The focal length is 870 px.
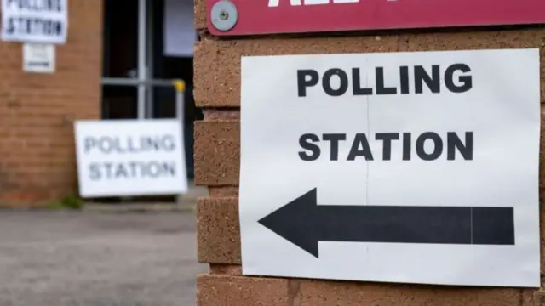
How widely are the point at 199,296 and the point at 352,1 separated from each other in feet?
3.66

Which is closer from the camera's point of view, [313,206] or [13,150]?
[313,206]

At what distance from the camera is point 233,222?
2.91 metres

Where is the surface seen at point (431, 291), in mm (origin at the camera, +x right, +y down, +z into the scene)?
(500, 435, 2734)

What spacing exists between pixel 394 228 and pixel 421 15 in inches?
26.4

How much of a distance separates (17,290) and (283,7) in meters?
4.19

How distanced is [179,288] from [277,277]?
3.65m

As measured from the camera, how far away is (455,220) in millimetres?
2672

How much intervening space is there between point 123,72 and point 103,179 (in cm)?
216

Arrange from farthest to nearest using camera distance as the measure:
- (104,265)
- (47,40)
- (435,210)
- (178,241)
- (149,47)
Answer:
(149,47) > (47,40) > (178,241) > (104,265) > (435,210)

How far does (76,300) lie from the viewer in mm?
5965

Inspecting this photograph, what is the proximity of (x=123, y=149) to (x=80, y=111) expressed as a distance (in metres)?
0.76

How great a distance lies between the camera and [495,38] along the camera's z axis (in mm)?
2670

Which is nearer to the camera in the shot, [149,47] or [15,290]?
[15,290]

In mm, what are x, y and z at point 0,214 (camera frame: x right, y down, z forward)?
(-3395, 770, 10844)

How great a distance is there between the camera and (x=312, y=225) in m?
2.80

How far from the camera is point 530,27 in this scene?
2650 mm

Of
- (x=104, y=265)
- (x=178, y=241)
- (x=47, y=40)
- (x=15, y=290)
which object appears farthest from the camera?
(x=47, y=40)

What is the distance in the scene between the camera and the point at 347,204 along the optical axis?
2.77 metres

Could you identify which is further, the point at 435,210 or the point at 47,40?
the point at 47,40

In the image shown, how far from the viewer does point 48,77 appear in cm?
1148

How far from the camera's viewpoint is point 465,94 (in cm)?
268

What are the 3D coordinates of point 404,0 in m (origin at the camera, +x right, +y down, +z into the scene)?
(0.42, -0.48, 2.72)
